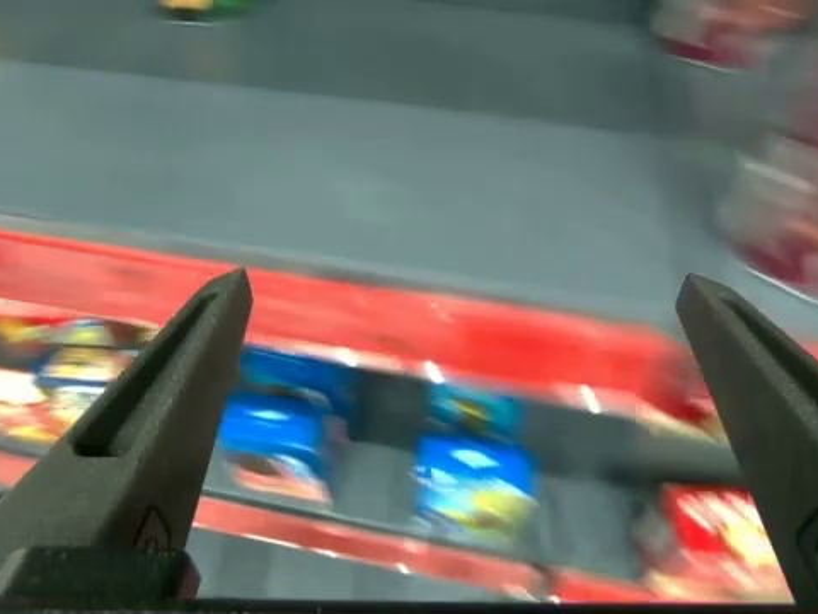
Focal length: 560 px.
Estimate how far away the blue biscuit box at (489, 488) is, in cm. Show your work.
Physical size ≈ 9.3 cm
Edge pixels: (418, 482), (533, 493)
Size in pixels = √((533 - 418)² + (493 - 482)²) = 116 px
Depth = focal length · physical size / size in pixels = 560 · 9.3 / 116 = 44.9 cm
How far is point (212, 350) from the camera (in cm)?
10.0
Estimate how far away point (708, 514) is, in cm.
45.2
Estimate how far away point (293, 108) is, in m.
0.364
